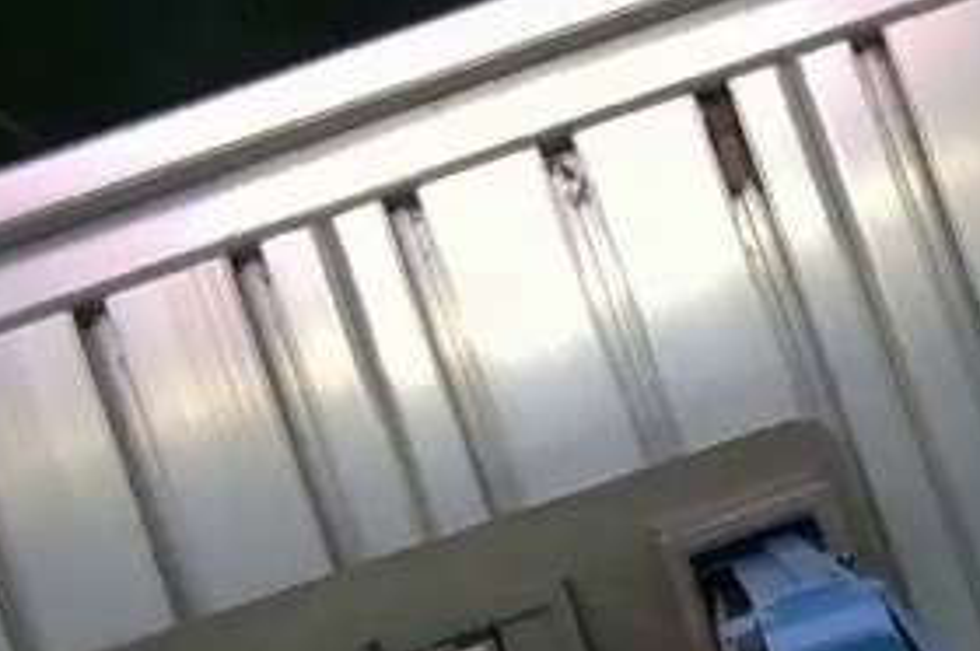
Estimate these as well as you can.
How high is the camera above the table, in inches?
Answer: 13.3
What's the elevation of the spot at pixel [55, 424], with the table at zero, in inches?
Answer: 0.0
